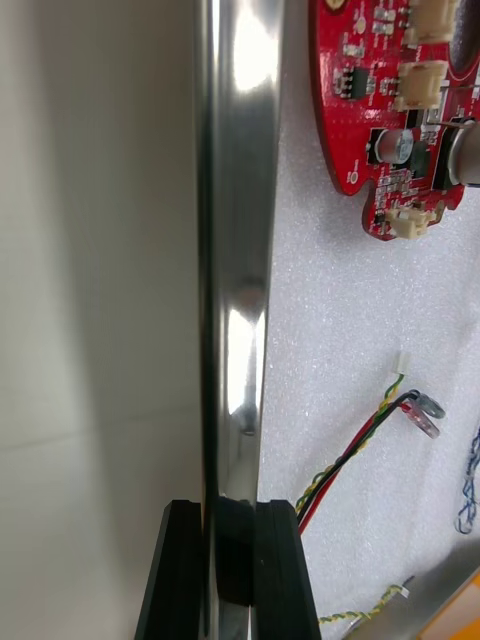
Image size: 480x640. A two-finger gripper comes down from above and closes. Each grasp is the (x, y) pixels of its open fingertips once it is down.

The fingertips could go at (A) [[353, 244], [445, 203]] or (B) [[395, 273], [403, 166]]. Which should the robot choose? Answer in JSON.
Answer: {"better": "B", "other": "slips"}

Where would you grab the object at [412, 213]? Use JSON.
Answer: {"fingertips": [[396, 277], [407, 159]]}

